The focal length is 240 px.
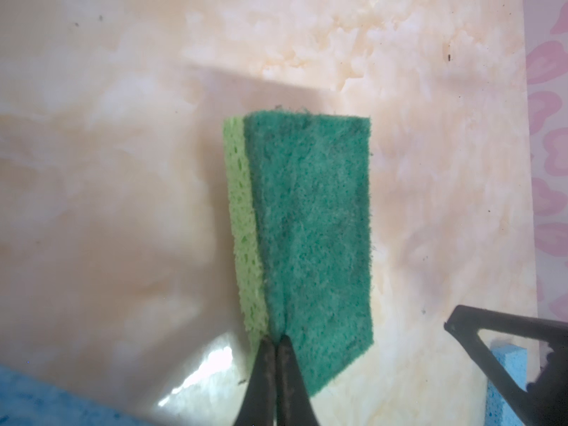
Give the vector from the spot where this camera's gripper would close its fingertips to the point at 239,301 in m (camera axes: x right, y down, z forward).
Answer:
(-0.017, -0.012, 0.018)

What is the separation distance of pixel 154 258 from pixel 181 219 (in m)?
0.017

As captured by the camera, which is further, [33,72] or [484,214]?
[484,214]

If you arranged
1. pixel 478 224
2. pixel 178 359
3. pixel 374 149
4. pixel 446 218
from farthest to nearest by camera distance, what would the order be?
pixel 478 224, pixel 446 218, pixel 374 149, pixel 178 359

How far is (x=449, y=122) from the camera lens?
22.7 cm

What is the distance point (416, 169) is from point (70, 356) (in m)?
0.228

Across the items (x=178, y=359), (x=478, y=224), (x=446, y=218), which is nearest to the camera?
(x=178, y=359)

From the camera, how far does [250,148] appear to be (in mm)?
82

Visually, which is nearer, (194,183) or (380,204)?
(194,183)

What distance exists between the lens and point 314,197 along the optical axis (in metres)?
0.099

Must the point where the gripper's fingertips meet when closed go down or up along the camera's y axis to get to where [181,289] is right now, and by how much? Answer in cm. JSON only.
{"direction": "up", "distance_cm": 2.1}

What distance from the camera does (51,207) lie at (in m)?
0.076

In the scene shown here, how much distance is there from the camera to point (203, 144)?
103 millimetres

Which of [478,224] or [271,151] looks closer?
[271,151]

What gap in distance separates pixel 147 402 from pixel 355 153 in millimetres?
130

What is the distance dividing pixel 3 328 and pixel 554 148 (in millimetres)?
610

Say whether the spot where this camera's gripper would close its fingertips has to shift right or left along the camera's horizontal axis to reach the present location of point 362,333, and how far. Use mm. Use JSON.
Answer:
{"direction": "right", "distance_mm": 45}

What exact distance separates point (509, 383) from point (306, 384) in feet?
0.405

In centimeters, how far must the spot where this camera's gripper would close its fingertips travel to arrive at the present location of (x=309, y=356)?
1.9

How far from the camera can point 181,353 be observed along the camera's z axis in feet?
0.323

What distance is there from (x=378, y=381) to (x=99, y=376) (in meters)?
0.168

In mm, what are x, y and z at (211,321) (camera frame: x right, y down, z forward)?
(-33, 45, 105)

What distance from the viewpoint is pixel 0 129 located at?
0.227ft

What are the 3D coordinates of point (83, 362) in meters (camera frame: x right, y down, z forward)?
(-0.070, 0.049, 0.080)

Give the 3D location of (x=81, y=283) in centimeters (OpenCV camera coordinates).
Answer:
(-7.0, 2.3, 8.0)

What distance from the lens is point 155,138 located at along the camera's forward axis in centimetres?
9.3

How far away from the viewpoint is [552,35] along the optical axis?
0.365 meters
